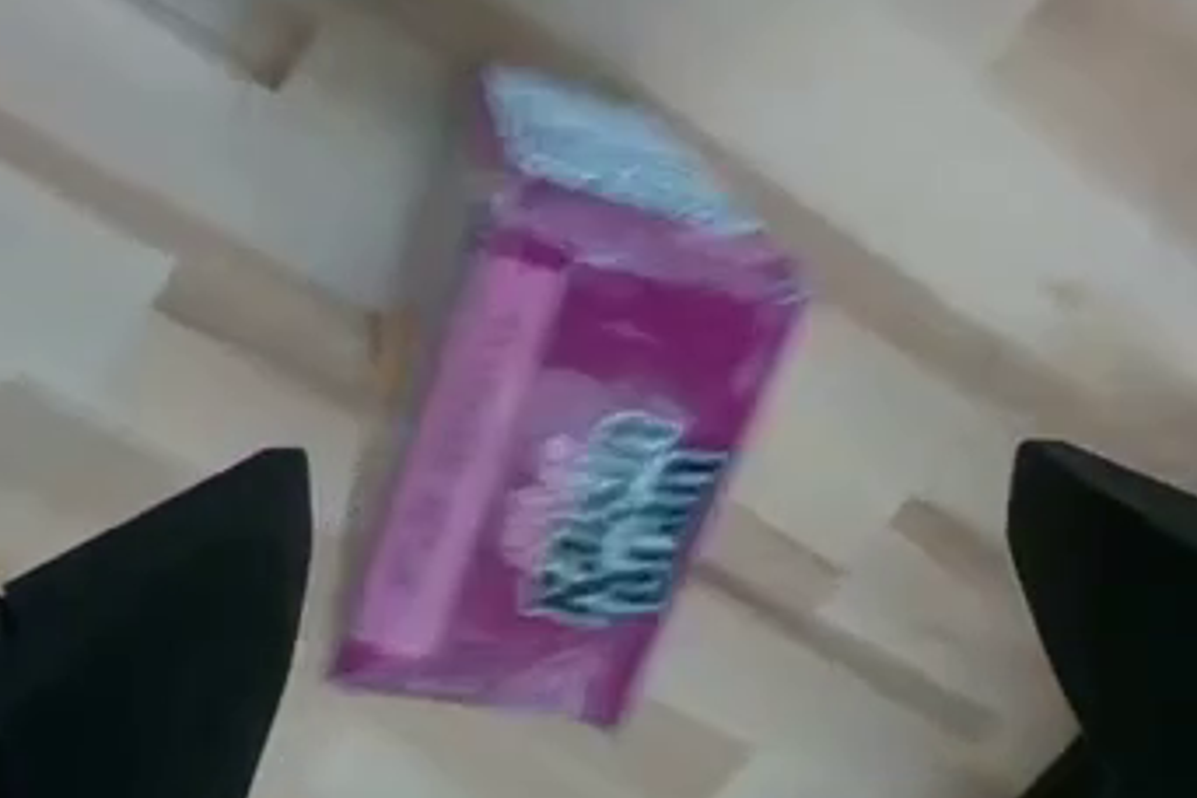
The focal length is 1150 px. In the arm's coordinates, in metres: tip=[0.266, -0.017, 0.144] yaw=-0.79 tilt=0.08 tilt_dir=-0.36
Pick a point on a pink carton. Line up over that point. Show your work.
Pink carton: at (631, 299)
Going straight down, the gripper lands at: (653, 388)
Offset right in the image ≈ -0.003 m
Offset up in the image ≈ 0.011 m
Image right, in the arm's axes = (cos(yaw), sin(yaw)) = (cos(-0.79), sin(-0.79)) = (0.704, -0.710)
Image up, in the arm's axes = (-sin(yaw), cos(yaw)) = (0.710, 0.704)
Move = offset right × image right + offset up × image up = -0.003 × (0.704, -0.710) + 0.011 × (0.710, 0.704) = (0.006, 0.010) m
Goal = tip + move = (0.266, -0.017) + (0.006, 0.010) = (0.272, -0.007) m
Length of the move = √(0.006² + 0.010²) = 0.012 m
Lined up before moving (within 0.02 m)? 0.012 < 0.02, so yes
